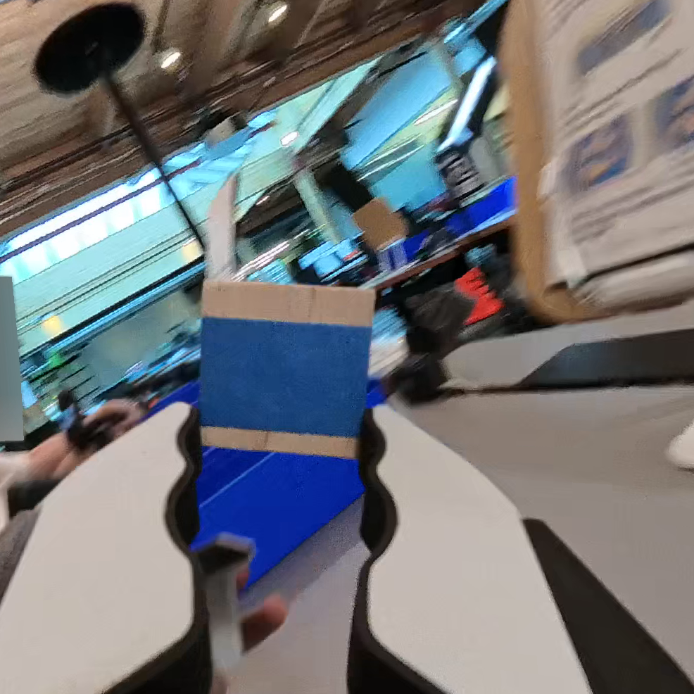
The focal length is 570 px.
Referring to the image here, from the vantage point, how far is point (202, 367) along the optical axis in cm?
12.8

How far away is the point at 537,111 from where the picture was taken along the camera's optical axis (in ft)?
1.408

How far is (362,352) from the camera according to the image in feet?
0.429

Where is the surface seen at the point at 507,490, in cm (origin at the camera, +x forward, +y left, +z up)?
(48.3, -13.2, -12.8)

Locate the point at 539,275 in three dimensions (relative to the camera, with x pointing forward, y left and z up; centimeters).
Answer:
(42.8, -13.0, 4.2)

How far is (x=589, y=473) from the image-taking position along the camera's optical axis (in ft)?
1.481

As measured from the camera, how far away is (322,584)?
47.4 centimetres

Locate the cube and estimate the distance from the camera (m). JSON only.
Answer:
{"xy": [284, 367], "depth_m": 0.130}

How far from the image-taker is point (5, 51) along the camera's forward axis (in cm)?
425.5

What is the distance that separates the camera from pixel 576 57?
15.74 inches

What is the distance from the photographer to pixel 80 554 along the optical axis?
77mm
